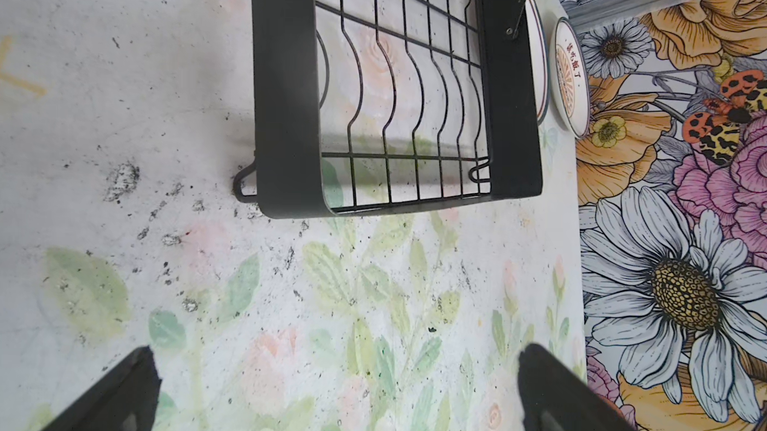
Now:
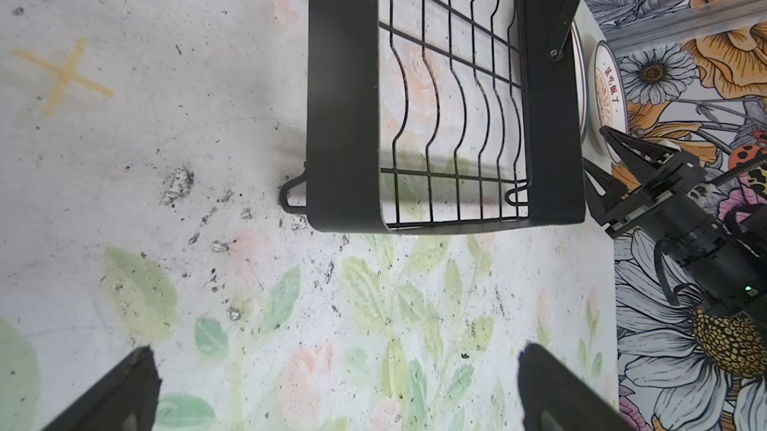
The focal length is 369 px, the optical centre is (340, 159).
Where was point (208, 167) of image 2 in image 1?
[155, 161]
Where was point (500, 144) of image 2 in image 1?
[460, 123]
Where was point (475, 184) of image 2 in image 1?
[435, 164]
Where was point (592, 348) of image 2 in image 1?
[559, 313]
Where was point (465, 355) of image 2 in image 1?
[432, 329]
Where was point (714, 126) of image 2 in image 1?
[668, 96]
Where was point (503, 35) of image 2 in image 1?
[460, 16]
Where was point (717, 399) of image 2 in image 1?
[674, 352]
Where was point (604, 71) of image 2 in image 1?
[566, 47]
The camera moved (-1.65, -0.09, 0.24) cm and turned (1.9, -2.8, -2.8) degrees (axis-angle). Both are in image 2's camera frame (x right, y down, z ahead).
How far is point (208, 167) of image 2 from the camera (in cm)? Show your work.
In image 1: (155, 161)
Lens distortion: small
Corrected for the turn = (155, 161) rotated by (-1.9, 2.8, 2.8) degrees = (177, 165)
Shift in x = 177 - 208 = -31 px
Pixels from centre = 177 - 340 = -163 px
Depth = (focal length · move right - pixels from centre · move ahead) / shift = (369 · (-1.65) - (-163) · 0.24) / (-31) = (-608.85 - (-39.12)) / (-31) = -569.73 / (-31) = 18.4 cm
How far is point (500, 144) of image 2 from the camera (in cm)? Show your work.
In image 1: (460, 123)
Lens distortion: small
Corrected for the turn = (460, 123) rotated by (-1.9, 2.8, 2.8) degrees = (481, 141)
Shift in x = 481 - 500 = -19 px
Pixels from centre = 481 - 340 = 141 px
Depth = (focal length · move right - pixels from centre · move ahead) / shift = (369 · (-1.65) - 141 · 0.24) / (-19) = (-608.85 - 33.84) / (-19) = -642.69 / (-19) = 33.8 cm
